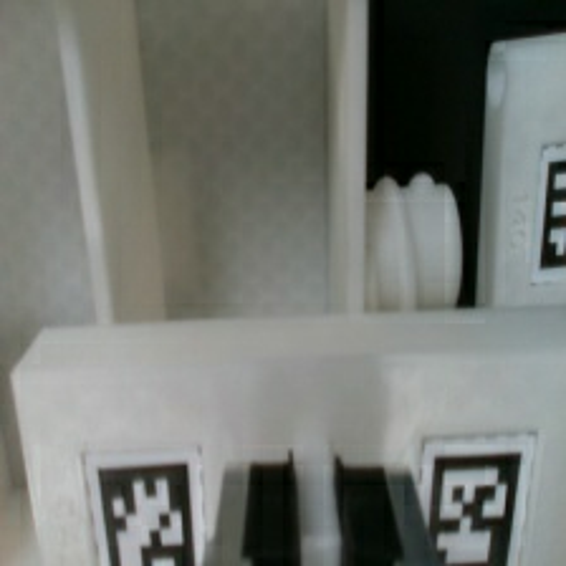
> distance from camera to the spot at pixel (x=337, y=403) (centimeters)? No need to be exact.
Close to 7 cm.
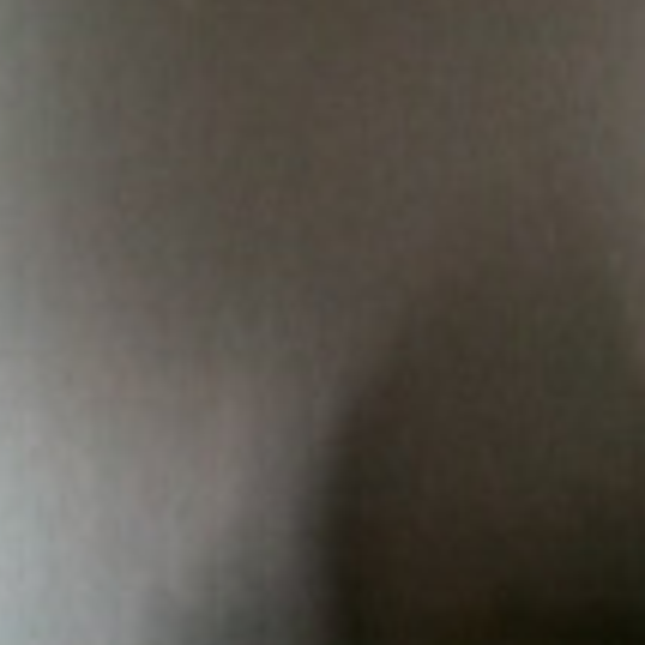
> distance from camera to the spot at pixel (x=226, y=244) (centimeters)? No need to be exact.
Close to 8 cm.
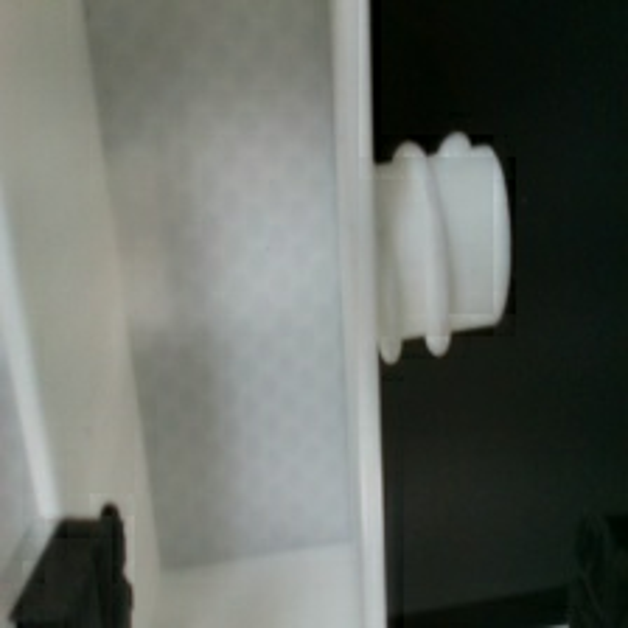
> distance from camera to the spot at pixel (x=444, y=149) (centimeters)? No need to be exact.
Close to 9 cm.
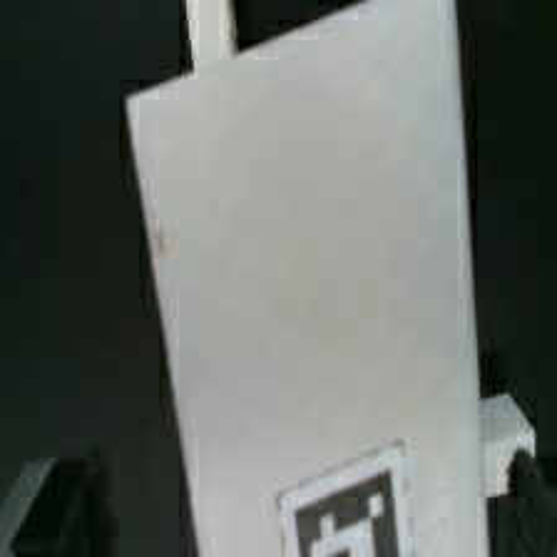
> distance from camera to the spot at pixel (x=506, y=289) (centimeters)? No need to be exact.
Close to 24 cm.
